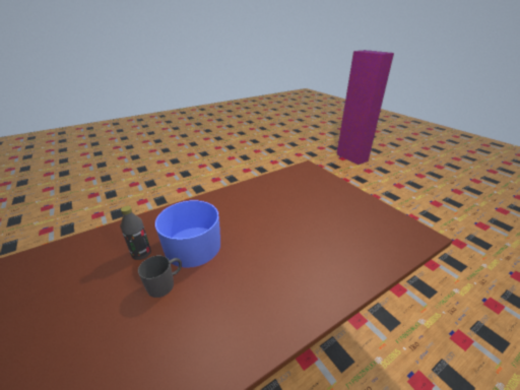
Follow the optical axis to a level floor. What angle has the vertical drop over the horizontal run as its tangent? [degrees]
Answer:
33
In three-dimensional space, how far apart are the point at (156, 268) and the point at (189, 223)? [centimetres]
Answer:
23.9
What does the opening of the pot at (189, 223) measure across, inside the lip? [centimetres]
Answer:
20.4
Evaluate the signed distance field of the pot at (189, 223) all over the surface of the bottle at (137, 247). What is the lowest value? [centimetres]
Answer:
4.3
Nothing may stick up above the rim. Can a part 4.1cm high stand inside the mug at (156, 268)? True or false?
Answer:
true
